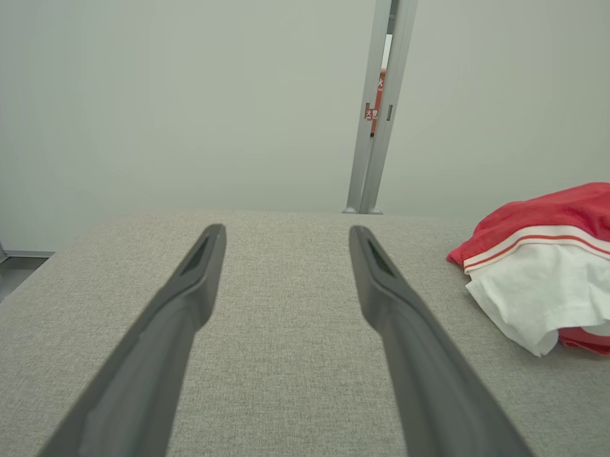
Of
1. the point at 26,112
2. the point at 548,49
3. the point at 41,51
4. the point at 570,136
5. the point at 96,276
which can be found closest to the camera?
the point at 96,276

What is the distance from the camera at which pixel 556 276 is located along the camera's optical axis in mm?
253

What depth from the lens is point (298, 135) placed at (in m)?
0.718

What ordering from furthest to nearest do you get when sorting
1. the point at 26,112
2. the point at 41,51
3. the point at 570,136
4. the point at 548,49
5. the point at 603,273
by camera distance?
the point at 570,136 > the point at 548,49 > the point at 26,112 > the point at 41,51 > the point at 603,273

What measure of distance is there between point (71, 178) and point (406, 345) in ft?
2.900

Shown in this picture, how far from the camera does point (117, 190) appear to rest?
0.732m

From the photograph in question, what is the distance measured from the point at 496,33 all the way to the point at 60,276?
887 mm

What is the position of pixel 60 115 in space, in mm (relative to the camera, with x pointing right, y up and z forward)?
(-553, 257, 634)

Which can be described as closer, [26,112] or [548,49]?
[26,112]

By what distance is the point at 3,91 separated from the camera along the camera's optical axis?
595 mm

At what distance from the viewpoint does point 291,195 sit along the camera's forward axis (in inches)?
31.05

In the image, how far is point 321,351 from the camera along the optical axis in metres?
0.257

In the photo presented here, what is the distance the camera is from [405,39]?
25.49 inches

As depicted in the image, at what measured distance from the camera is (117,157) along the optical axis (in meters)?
0.695

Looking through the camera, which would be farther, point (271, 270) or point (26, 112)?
point (26, 112)

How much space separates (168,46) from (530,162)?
0.897 m

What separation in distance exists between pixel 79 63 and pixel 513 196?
108.5cm

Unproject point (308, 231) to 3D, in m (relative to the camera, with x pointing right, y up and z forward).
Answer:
(0.005, -0.004, 0.431)

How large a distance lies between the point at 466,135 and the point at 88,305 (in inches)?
32.10

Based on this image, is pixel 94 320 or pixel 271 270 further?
pixel 271 270

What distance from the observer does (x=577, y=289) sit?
0.794 feet

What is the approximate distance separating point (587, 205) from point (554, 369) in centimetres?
13.7

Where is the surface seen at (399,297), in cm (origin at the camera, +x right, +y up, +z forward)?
(2.3, -1.7, 7.9)
